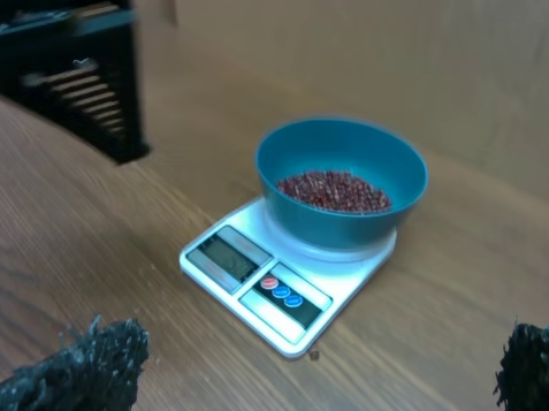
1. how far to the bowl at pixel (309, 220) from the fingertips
approximately 22.1 cm
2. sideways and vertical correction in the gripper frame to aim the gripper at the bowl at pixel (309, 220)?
left: 1.8 cm, then down: 7.1 cm
